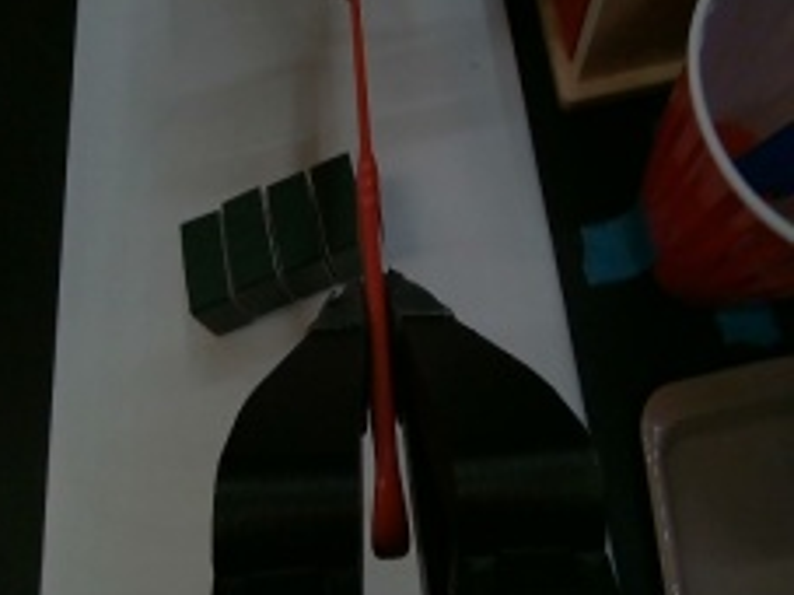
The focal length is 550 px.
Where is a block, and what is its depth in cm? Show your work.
Location: (257, 285)
Opposite edges: (227, 260), (271, 248)
Size in the image = sqrt((271 - 227)^2 + (260 - 248)^2) = 46 px
True size: about 2.1 cm
Depth = focal length * true size / size in the image = 550 * 2.1 / 46 = 25.1 cm
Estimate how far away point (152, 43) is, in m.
0.339
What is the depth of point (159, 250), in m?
0.297
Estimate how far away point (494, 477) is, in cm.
7.2
